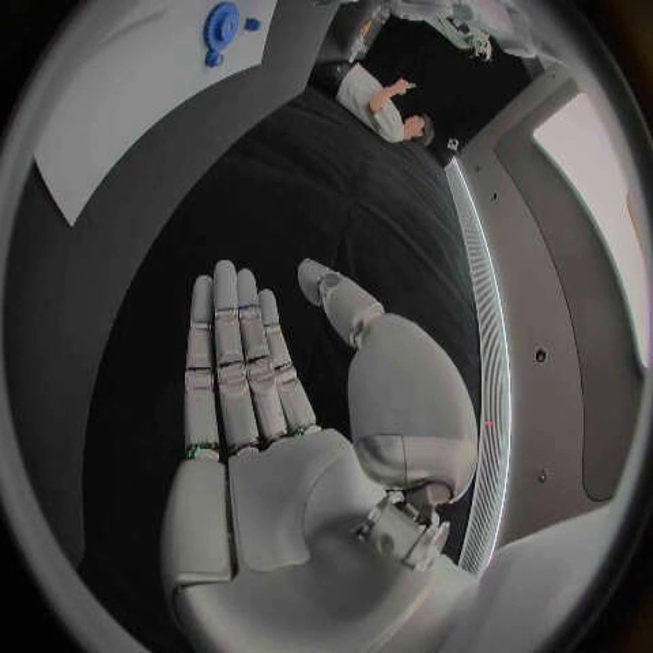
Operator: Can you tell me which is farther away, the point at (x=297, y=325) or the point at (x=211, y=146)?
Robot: the point at (x=297, y=325)
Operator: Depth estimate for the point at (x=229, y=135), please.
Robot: 276 millimeters
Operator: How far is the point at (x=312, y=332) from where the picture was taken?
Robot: 552 millimeters
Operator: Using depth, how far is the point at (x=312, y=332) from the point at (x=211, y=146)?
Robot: 457 millimeters
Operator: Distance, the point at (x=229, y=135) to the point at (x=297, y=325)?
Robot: 435 millimeters
